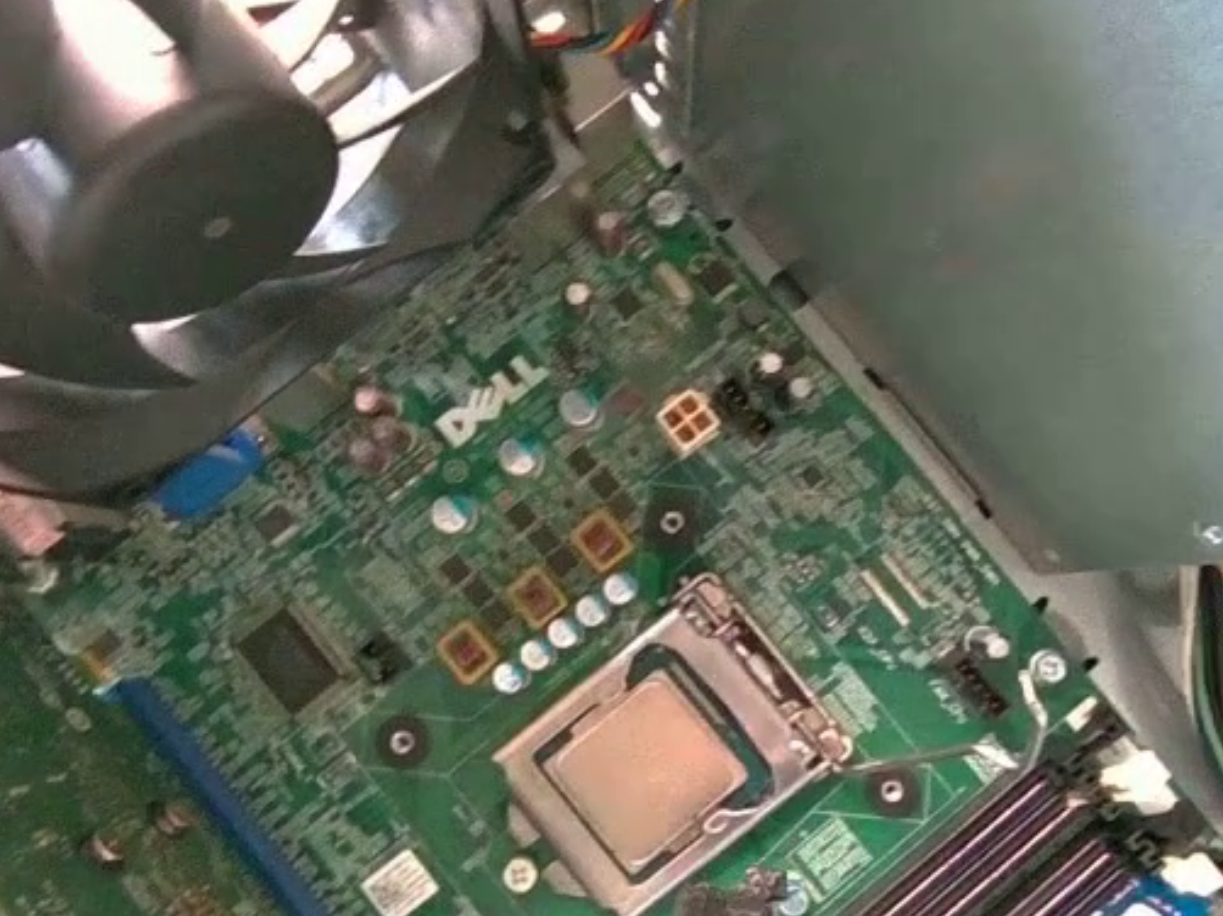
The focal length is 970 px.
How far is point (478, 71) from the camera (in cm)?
13.6
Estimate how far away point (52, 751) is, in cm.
16.7
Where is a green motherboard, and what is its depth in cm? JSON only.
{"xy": [588, 432], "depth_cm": 21.3}
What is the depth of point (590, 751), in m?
0.20
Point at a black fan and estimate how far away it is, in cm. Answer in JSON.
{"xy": [108, 198], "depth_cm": 10.2}
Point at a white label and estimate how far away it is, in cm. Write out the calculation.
Location: (400, 887)
Endpoints: (376, 906), (424, 868)
Apparent span = √((424 - 376)² + (906 - 868)²) = 61 px
Real span ≈ 1.3 cm
Distance = focal length · real span / apparent span = 970 · 1.3 / 61 = 20.7 cm
